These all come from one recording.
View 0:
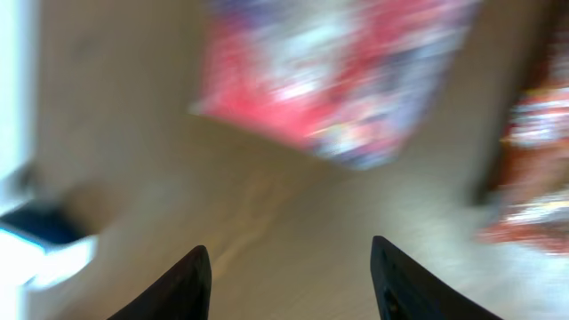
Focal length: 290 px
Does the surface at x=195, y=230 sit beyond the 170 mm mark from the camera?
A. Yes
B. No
A
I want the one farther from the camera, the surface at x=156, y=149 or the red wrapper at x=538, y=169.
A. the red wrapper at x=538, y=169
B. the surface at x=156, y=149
B
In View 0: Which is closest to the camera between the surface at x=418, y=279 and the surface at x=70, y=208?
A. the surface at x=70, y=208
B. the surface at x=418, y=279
B
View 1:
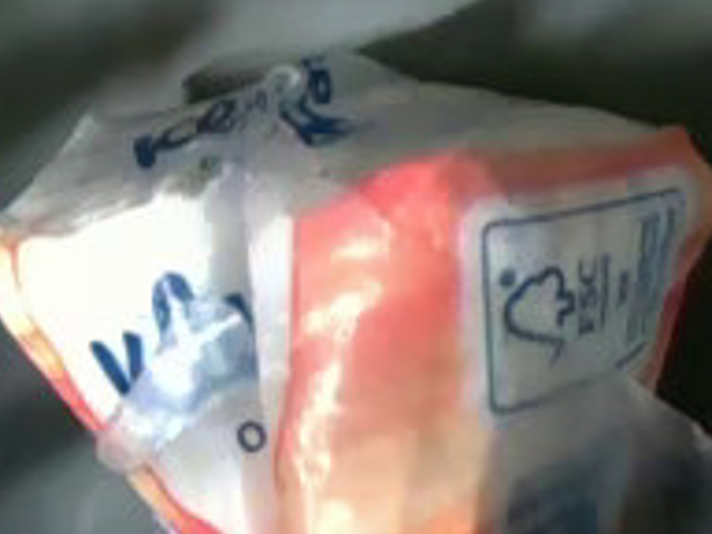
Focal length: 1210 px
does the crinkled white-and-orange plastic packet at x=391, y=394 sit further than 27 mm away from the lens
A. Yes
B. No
A
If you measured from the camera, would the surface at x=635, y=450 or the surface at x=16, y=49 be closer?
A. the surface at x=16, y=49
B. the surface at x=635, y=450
B
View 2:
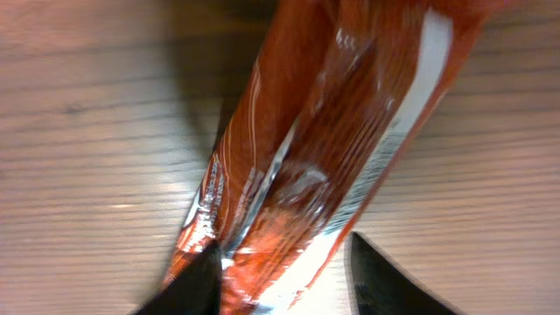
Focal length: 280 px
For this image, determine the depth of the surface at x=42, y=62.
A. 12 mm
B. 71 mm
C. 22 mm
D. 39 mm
B
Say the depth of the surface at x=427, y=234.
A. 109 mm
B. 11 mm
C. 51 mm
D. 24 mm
A
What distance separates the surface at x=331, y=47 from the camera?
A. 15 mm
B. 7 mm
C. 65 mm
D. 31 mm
C
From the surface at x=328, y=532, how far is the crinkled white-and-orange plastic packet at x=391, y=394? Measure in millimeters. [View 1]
8 mm
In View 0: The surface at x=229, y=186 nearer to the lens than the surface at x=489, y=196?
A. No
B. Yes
A
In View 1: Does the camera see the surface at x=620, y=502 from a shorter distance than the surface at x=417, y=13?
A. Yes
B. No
A
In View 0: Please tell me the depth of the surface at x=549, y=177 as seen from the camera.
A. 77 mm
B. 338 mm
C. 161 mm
C
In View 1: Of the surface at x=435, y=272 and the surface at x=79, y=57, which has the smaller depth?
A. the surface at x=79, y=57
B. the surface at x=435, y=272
B
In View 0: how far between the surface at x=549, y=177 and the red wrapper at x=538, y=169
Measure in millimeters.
7 mm
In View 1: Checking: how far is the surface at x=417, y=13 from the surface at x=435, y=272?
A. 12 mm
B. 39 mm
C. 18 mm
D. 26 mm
B
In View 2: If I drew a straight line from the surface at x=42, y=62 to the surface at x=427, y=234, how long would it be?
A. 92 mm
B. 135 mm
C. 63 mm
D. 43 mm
B
